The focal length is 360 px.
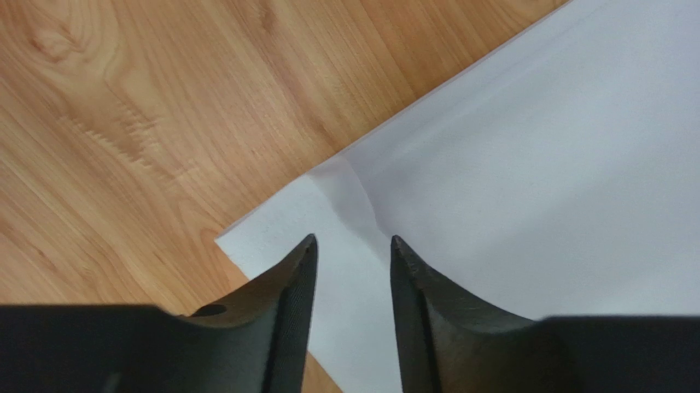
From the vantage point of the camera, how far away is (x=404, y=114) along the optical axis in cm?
18.1

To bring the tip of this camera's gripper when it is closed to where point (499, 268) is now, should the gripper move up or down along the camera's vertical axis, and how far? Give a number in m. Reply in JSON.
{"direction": "down", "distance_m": 0.021}

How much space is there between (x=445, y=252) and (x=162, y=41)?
0.597 ft

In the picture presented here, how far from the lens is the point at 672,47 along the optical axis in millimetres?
181

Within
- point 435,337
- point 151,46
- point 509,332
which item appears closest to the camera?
point 509,332

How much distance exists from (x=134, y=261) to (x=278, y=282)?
0.143 meters

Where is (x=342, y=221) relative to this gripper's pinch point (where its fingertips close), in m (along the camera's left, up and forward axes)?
(0.006, 0.007, 0.045)

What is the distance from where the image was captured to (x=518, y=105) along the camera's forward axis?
18.4cm

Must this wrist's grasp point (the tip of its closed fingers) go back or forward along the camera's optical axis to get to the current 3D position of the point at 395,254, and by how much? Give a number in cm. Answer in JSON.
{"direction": "back", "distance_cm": 2.1}

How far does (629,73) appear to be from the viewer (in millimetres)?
183

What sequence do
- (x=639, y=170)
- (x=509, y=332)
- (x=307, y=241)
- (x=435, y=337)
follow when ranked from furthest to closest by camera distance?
(x=639, y=170) > (x=307, y=241) > (x=435, y=337) > (x=509, y=332)

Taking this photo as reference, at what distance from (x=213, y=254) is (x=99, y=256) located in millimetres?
62

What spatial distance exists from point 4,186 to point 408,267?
21.1 centimetres

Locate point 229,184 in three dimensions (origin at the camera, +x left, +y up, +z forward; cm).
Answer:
(6.6, 0.8, 18.6)

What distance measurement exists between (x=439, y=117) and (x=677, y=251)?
0.553 feet

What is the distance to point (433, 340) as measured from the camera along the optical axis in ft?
0.217

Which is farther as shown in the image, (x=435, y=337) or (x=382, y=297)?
(x=382, y=297)

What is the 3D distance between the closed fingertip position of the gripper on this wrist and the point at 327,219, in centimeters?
4.7

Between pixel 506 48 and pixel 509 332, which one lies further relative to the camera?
pixel 506 48

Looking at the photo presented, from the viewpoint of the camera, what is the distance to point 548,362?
0.113 feet

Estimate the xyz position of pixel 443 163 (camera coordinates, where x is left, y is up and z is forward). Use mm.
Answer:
(-47, 20, 189)

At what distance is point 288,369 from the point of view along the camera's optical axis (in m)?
0.086

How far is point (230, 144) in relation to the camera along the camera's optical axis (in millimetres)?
181

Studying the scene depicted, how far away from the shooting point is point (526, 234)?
0.202 metres

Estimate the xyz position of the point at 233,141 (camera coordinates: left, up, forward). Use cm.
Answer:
(6.2, 3.0, 18.1)

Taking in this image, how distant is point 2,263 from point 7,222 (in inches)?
0.97

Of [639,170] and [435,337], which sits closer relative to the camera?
[435,337]
